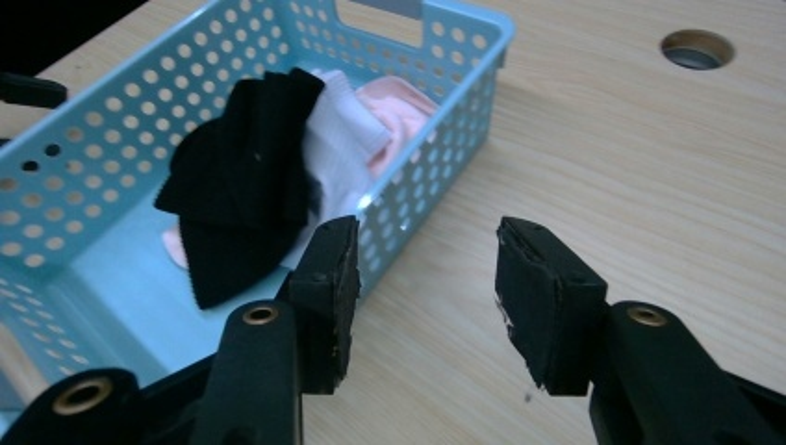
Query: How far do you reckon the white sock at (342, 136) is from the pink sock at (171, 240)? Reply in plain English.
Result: 136mm
